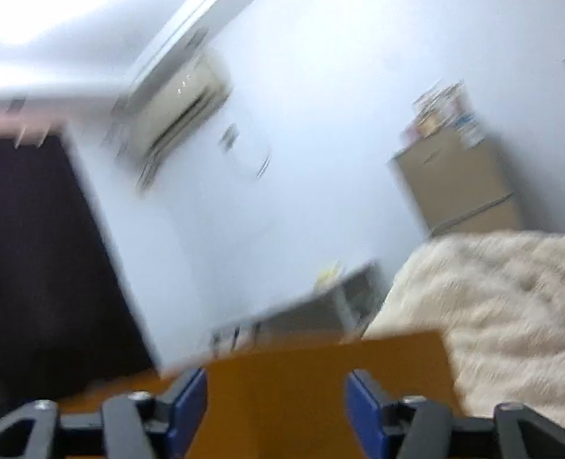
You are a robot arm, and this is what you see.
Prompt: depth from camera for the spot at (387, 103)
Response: roughly 180.2 cm

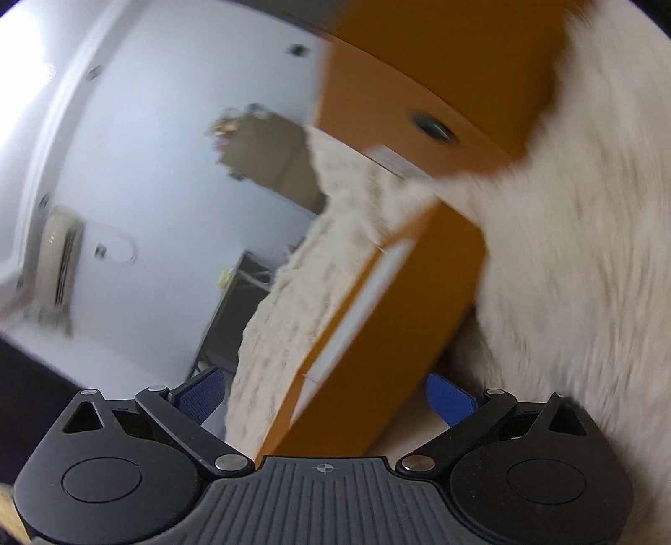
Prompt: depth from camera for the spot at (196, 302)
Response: roughly 184.4 cm

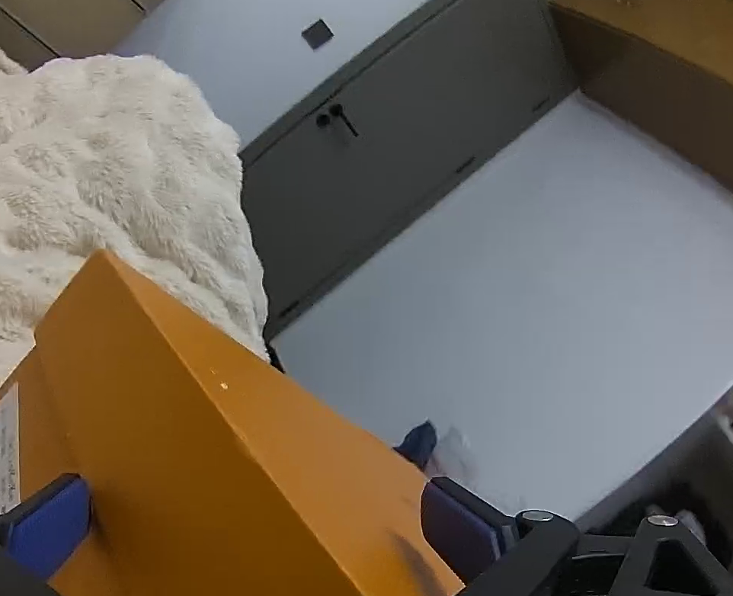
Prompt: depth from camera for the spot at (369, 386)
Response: roughly 192.7 cm

